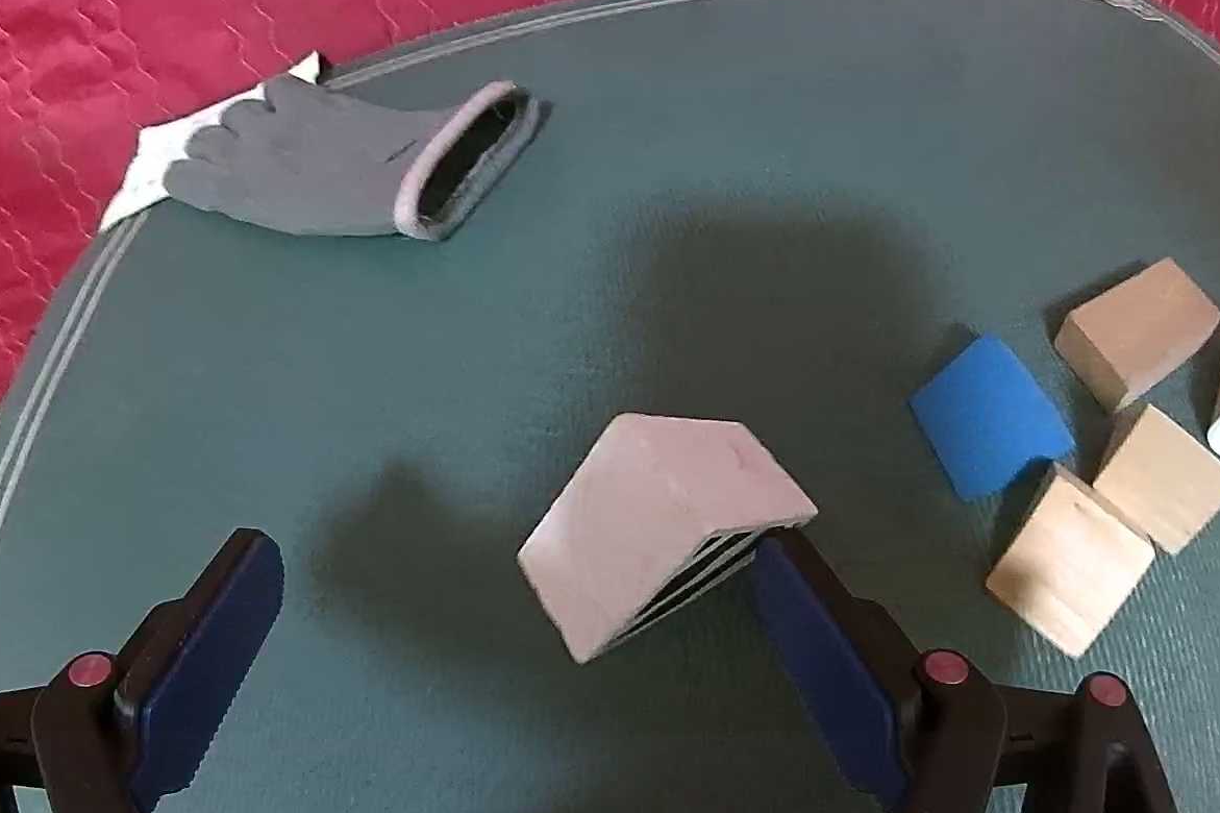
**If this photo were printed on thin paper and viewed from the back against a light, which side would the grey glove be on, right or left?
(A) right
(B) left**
A

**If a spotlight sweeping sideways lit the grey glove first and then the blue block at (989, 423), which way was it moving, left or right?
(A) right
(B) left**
A

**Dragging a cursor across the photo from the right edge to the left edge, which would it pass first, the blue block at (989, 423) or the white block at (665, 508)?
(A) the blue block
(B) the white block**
A

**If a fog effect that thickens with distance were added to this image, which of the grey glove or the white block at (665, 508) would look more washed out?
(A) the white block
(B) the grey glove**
B

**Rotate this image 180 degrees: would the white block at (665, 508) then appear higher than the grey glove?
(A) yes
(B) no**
A

